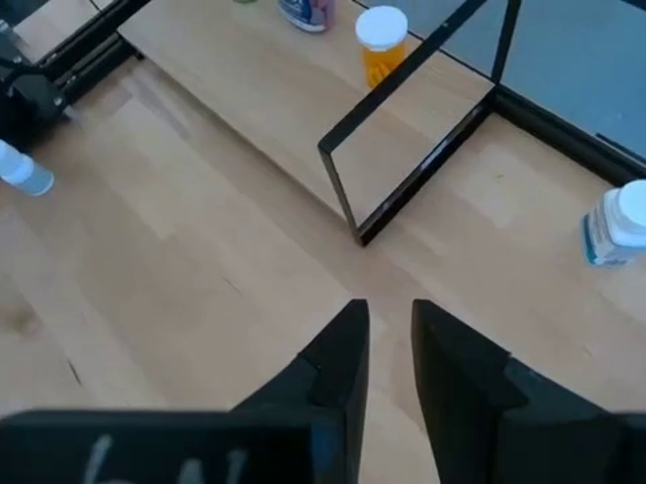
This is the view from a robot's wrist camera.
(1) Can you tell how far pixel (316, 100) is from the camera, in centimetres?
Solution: Close to 44.2 centimetres.
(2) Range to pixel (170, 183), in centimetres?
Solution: Depth: 50.0 centimetres.
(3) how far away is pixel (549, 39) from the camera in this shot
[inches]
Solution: 19.9 inches.
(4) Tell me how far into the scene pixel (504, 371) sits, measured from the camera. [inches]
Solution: Around 2.7 inches.
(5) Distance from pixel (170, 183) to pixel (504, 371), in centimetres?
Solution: Around 48.4 centimetres, point to point.
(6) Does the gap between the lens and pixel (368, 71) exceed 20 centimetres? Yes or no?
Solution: yes
